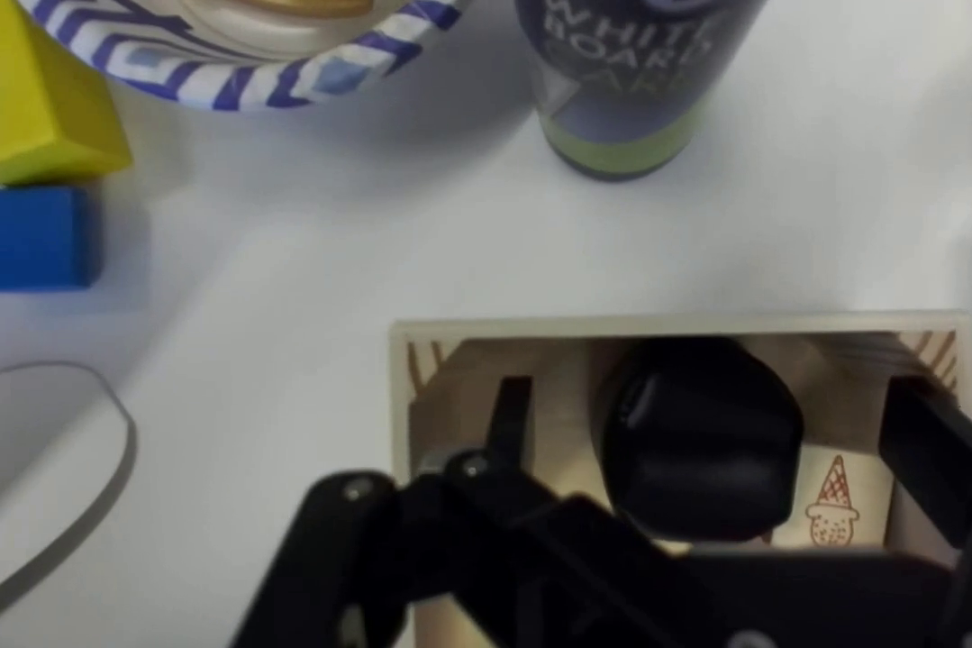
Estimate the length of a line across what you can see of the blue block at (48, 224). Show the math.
True span ≈ 2.9 cm
Edges: (48, 187), (48, 290)
Span in pixels = 290 - 187 = 103 px
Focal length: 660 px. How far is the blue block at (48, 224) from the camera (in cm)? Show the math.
Distance from the camera = focal length × true span / span in pixels = 660 × 2.9 / 103 = 18.6 cm
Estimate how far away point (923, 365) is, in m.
0.150
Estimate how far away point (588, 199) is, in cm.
20.8
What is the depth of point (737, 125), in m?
0.210
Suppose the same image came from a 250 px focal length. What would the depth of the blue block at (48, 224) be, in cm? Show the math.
Distance from the camera = focal length × true span / span in pixels = 250 × 2.9 / 103 = 7.0 cm
